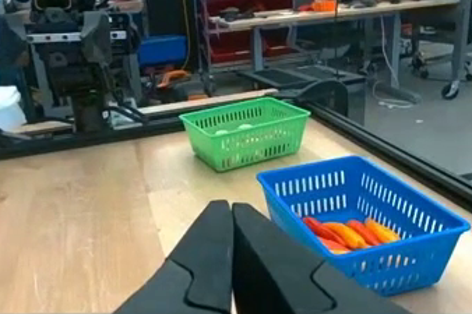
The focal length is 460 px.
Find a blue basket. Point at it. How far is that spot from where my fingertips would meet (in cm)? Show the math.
Where the fingertips would meet: pixel (234, 219), depth ~ 10.9 cm
Blue basket: pixel (342, 189), depth ~ 45.7 cm
Forward = object depth - fingertip depth = 45.7 - 10.9 = 34.8 cm
Right of the fingertips ~ 14.3 cm
Down from the fingertips ~ 2.9 cm
Distance = sqrt(forward**2 + right**2 + down**2) = sqrt(34.8**2 + 14.3**2 + 2.9**2) = 37.7 cm
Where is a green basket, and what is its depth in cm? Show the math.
Pixel: (246, 133)
Edge pixels: (191, 145), (305, 121)
Size in the image = sqrt((305 - 191)**2 + (145 - 121)**2) = 116 px
Physical size ~ 15.5 cm
Depth = focal length * physical size / size in the image = 460 * 15.5 / 116 = 61.5 cm
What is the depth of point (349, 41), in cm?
371.4
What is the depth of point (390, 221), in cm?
41.0
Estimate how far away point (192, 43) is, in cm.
395.5
